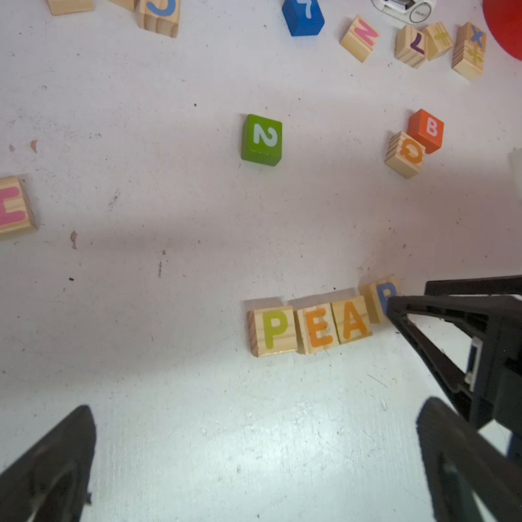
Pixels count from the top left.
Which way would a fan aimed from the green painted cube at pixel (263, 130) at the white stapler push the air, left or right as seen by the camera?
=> Right.
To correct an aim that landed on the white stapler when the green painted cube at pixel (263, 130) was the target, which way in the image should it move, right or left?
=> Left.
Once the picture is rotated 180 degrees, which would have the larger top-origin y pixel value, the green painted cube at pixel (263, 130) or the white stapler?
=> The white stapler.
